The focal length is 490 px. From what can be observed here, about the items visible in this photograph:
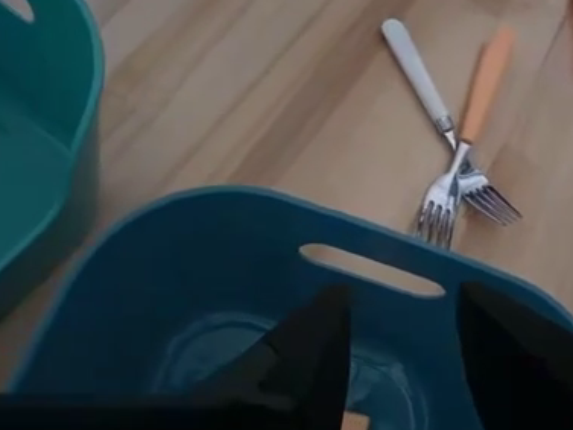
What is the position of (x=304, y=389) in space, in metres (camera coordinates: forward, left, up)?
(0.061, -0.002, -0.022)

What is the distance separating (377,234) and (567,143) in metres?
0.265

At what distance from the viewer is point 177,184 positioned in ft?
0.944

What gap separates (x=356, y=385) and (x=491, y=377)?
19.0cm

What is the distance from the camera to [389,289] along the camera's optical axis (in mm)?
202

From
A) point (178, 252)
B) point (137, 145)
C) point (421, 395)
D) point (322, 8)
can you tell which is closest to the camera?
point (178, 252)

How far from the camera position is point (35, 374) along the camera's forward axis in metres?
0.140

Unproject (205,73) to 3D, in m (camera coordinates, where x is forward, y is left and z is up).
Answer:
(0.314, 0.048, 0.087)

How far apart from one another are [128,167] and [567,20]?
0.374 m

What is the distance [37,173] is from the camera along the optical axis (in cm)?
27.4

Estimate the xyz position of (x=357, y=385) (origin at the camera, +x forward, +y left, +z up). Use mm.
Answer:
(259, -39, -91)

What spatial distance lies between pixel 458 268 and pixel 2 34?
0.216 m

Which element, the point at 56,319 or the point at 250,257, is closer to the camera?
the point at 56,319

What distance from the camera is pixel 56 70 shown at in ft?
0.729

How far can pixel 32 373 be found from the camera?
13.9 cm

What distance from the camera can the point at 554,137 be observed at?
34.7 centimetres

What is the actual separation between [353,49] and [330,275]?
0.648ft

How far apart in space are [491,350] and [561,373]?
20 millimetres

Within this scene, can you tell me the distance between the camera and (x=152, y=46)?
0.315 metres

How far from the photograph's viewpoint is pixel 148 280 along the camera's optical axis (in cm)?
19.3

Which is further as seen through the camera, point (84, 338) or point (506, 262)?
point (506, 262)

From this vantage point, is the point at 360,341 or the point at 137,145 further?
the point at 137,145

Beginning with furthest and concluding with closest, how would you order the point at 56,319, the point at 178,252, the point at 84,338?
the point at 178,252
the point at 84,338
the point at 56,319
